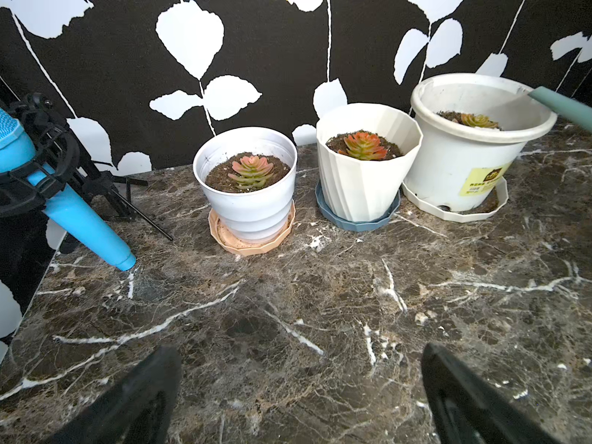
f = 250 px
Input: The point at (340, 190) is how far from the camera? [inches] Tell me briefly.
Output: The point at (340, 190) is at a depth of 13.2 in.
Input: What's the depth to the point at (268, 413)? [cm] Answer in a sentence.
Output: Looking through the camera, the point at (268, 413) is about 25.1 cm away.
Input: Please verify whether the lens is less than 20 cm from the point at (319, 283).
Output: No.
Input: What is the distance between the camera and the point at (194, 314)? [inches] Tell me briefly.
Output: The point at (194, 314) is at a depth of 12.5 in.
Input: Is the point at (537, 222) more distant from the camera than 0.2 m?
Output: Yes.
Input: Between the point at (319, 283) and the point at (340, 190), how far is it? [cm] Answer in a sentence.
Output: In the real scene, the point at (340, 190) and the point at (319, 283) are separated by 12.0 cm, point to point.
